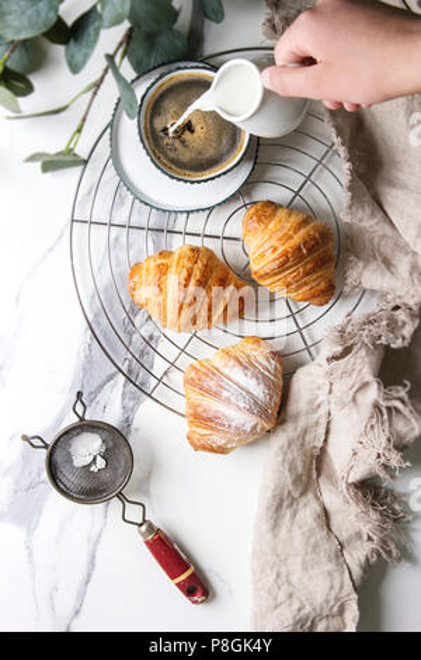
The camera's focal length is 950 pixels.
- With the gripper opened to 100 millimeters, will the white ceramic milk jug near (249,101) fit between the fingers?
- Yes
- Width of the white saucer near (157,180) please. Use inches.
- Approximately 6 inches.
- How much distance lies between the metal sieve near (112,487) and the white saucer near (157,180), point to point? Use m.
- roughly 0.32 meters
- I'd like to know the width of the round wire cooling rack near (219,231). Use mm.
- Maybe 323 millimeters.
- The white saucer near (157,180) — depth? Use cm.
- Roughly 98 centimeters.
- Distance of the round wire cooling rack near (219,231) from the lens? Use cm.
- 100 centimeters, roughly.
